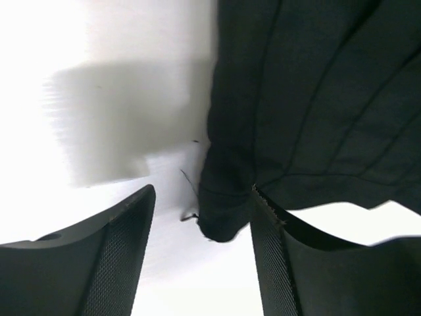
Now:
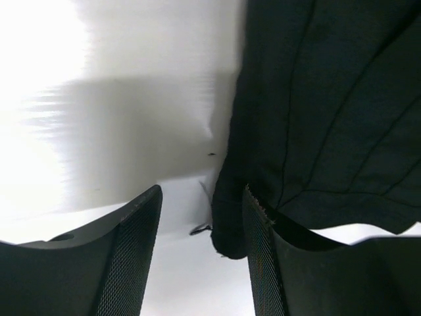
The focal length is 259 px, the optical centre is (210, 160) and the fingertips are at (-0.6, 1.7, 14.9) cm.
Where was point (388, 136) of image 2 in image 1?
[360, 120]
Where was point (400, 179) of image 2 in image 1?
[374, 161]
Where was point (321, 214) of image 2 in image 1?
[302, 195]
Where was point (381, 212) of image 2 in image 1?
[357, 192]
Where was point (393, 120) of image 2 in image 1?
[364, 105]
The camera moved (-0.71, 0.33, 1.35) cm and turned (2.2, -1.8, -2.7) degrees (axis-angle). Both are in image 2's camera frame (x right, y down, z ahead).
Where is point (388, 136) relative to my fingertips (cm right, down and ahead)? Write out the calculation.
Same point in image 1: (360, 120)
Lens distortion: too large to triangulate
Depth ≈ 17.4 cm
Right of the camera = (x - centre x) × depth / focal length = (388 - 210) × 17.4 / 259 = 12.0 cm
Down from the camera = (y - centre y) × depth / focal length = (136 - 160) × 17.4 / 259 = -1.6 cm
From the fingertips = (right, down, depth) - fingertips = (12.0, -1.6, 17.4) - (-0.6, 1.7, 14.9) = (12.6, -3.3, 2.5) cm
Is that point where the fingertips would close? no
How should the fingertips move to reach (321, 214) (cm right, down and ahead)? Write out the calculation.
Same point in image 1: (302, 195)
Lens distortion: too large to triangulate
Depth ≈ 19.9 cm
Right of the camera = (x - centre x) × depth / focal length = (321 - 210) × 19.9 / 259 = 8.5 cm
Down from the camera = (y - centre y) × depth / focal length = (214 - 160) × 19.9 / 259 = 4.1 cm
From the fingertips = (right, down, depth) - fingertips = (8.5, 4.1, 19.9) - (-0.6, 1.7, 14.9) = (9.1, 2.4, 5.0) cm
Is that point where the fingertips would close? no
